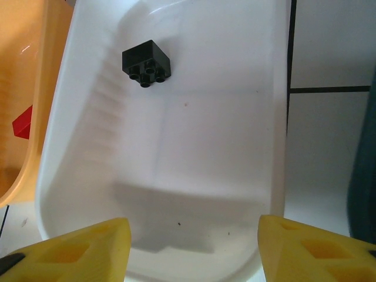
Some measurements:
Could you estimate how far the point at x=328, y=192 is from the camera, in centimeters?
14.6
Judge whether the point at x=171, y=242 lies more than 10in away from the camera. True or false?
false
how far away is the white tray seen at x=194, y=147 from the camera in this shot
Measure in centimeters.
18.8
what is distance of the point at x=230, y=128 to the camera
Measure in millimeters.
179
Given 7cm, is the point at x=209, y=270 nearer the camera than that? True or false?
false
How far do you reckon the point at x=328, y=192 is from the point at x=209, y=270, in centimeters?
9.6
